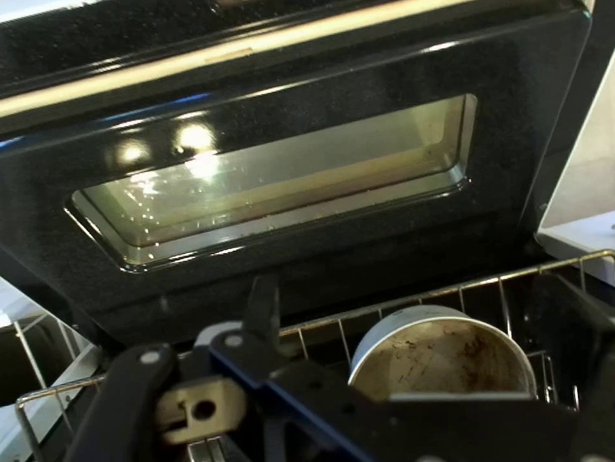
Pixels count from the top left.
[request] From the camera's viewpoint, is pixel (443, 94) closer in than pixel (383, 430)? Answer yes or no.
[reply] no
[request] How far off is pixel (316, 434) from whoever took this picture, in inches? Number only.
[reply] 3.3
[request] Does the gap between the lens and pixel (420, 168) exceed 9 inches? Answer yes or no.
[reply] yes
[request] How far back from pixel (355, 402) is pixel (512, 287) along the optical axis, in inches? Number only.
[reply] 15.7
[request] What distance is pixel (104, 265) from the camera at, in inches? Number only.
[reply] 21.0
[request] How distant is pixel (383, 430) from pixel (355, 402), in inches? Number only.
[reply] 0.4
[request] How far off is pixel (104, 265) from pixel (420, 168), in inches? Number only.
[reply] 14.8
